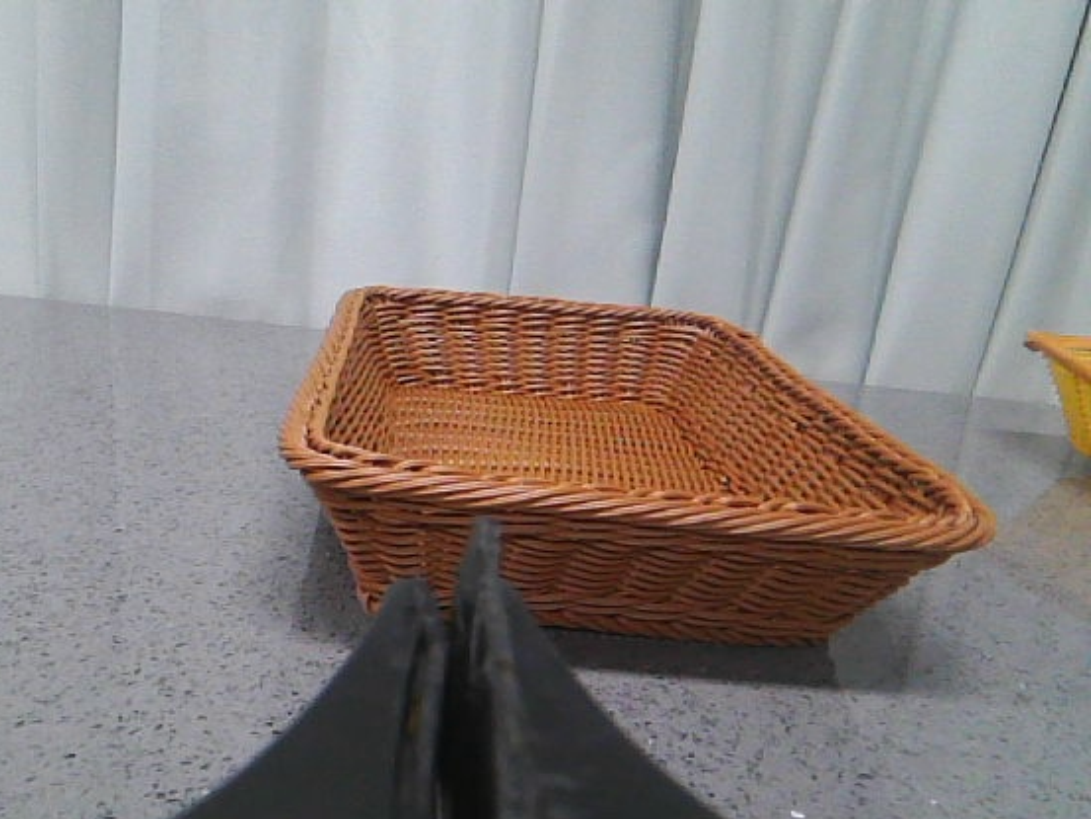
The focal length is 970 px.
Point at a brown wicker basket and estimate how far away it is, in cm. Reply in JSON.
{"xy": [618, 521], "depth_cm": 30.0}
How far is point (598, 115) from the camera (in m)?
0.73
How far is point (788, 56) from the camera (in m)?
0.73
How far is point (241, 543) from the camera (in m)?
0.39
